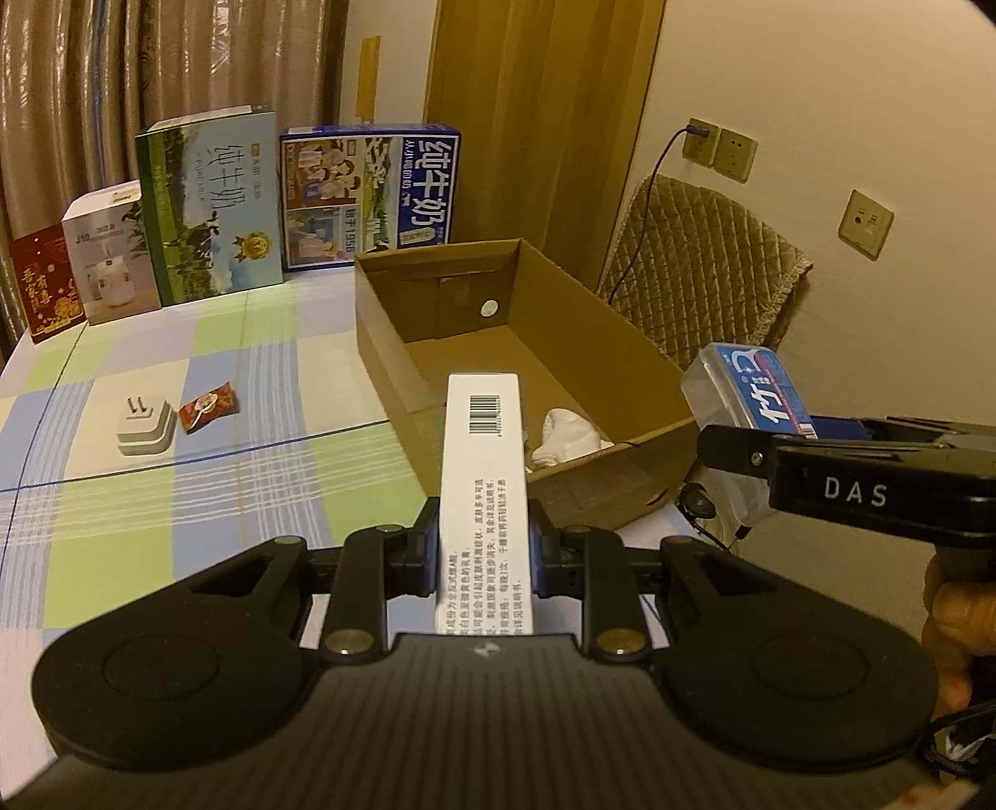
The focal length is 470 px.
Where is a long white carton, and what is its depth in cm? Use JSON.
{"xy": [481, 474], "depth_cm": 13.7}
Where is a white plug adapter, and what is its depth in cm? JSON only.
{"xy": [145, 425], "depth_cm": 37.2}
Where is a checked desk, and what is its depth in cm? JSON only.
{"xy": [187, 499], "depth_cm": 35.4}
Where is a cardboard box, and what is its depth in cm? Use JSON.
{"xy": [648, 368], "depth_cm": 40.9}
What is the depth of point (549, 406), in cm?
51.8
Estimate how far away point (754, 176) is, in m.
0.68
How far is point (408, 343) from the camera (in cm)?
57.0
